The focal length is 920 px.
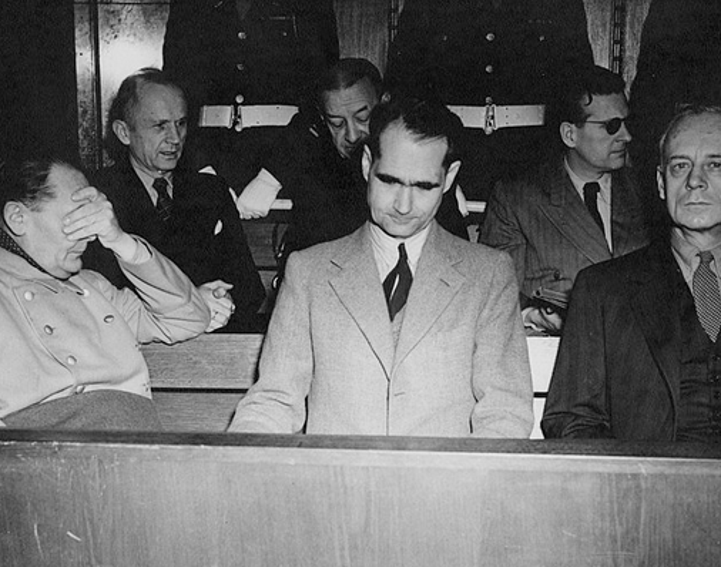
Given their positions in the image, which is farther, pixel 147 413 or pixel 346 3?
pixel 346 3

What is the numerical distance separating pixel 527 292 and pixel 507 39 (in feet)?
4.48

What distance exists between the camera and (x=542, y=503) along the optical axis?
1.22 metres

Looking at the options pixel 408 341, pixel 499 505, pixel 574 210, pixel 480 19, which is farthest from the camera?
pixel 480 19

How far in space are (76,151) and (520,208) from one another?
85.8 inches

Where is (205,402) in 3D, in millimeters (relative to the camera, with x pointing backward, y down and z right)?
(-2168, 282, -367)

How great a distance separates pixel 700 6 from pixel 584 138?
1206 mm

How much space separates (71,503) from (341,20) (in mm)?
3292

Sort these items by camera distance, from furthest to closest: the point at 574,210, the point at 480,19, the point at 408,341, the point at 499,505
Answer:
the point at 480,19
the point at 574,210
the point at 408,341
the point at 499,505

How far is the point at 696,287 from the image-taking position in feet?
6.13

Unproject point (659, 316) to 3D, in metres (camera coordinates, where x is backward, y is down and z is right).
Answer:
(-1.84, 0.07, 0.59)

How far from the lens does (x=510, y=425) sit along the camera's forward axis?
1683 mm

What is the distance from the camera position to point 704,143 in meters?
1.86

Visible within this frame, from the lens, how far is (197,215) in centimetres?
280

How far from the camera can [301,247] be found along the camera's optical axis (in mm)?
2793

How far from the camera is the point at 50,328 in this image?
6.03ft

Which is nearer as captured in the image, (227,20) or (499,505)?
(499,505)

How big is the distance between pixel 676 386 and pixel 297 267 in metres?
0.78

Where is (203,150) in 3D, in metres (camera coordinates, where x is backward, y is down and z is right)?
(-3.60, -0.53, -0.62)

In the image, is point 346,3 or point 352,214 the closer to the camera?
point 352,214

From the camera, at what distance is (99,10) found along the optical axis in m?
4.09

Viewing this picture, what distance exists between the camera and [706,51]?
3402mm

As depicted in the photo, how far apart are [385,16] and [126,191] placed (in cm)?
189
